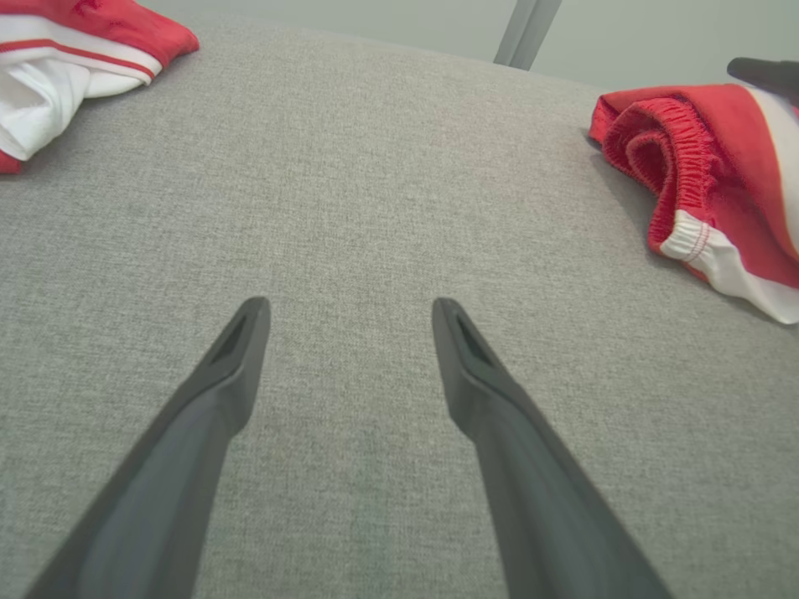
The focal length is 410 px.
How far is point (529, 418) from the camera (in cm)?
6.9
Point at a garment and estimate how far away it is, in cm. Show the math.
Pixel: (723, 183)
Edges: (697, 277), (785, 101)
Size in pixels = √((785 - 697)² + (277 - 101)²) = 197 px
True size ≈ 10.3 cm
Distance from the camera = focal length × true size / size in pixels = 410 × 10.3 / 197 = 21.4 cm
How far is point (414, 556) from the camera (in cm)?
12.7
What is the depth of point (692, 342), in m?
0.188
